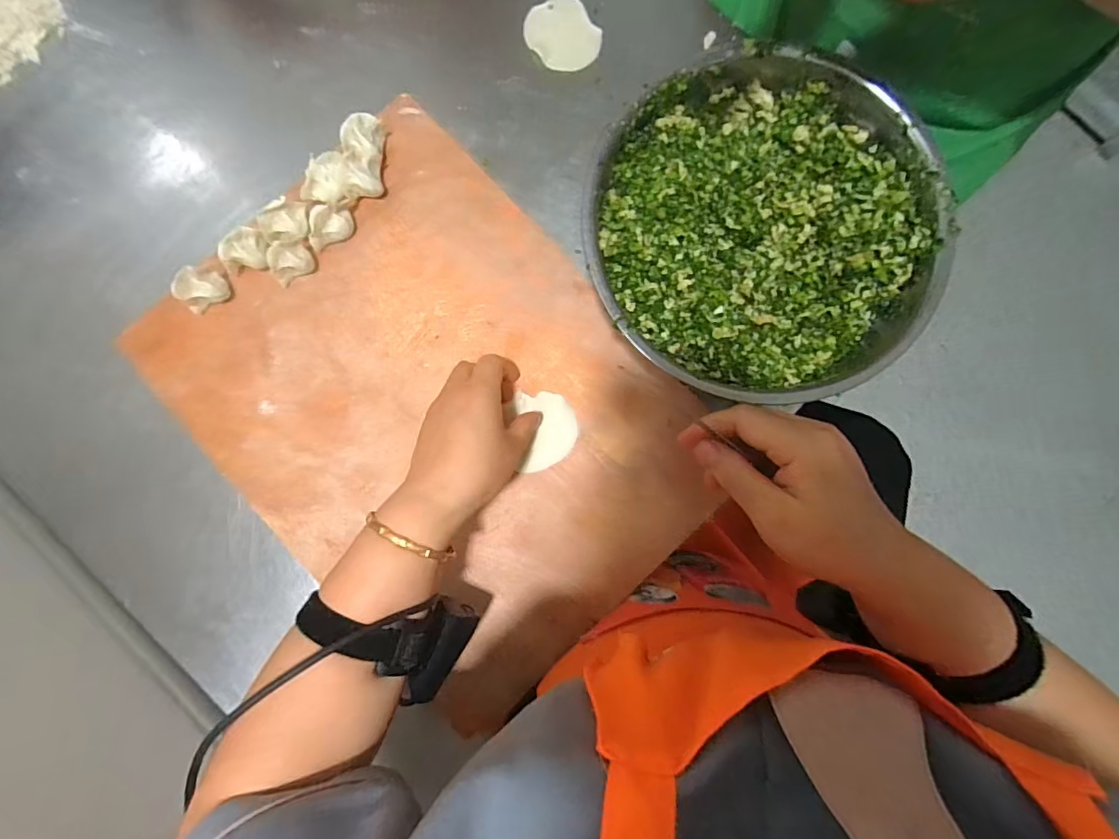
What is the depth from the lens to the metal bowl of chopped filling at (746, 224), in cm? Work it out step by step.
Edges: (583, 224), (954, 224)
True size parallel to the image plane ≈ 31.8 cm
Apparent size = 954 - 583 = 371 px
Focal length ≈ 490 px
Depth = focal length * true size / apparent size = 490 * 31.8 / 371 = 42.0 cm
